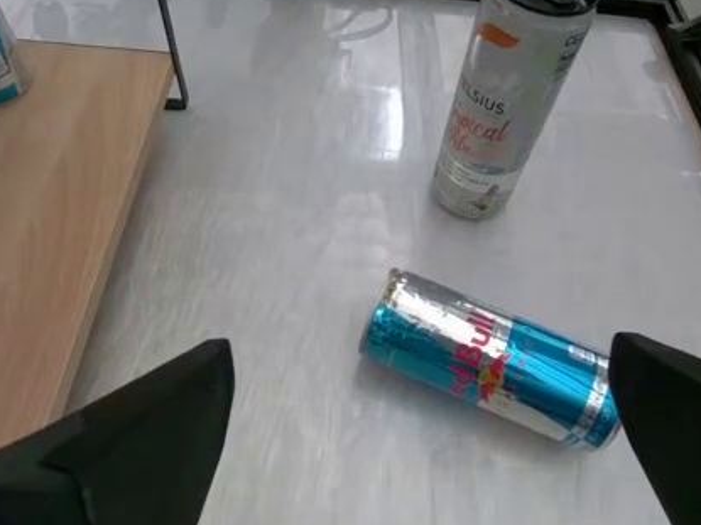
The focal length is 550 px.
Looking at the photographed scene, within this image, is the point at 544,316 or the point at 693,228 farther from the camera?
the point at 693,228

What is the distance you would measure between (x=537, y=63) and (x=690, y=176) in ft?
0.780

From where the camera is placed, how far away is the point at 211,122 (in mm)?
429

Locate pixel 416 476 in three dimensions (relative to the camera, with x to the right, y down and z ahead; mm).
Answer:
(35, 115, 287)

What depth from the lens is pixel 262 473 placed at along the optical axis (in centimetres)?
28.4

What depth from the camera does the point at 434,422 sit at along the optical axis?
30.4 cm

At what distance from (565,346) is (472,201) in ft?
0.410

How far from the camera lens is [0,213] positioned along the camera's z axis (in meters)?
0.298

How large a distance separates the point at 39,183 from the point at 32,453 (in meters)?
0.294

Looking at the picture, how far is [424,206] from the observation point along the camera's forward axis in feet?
1.294

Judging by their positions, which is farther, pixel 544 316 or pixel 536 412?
pixel 544 316

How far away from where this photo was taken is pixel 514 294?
35.6cm

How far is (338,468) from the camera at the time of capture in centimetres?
28.8

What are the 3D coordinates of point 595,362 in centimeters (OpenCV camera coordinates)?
(12.7, 5.2, 27.8)

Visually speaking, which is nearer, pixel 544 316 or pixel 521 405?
pixel 521 405

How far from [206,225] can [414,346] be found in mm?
172

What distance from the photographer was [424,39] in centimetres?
50.8

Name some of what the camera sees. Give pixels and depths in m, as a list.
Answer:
- upright white can (512,93): 0.292 m
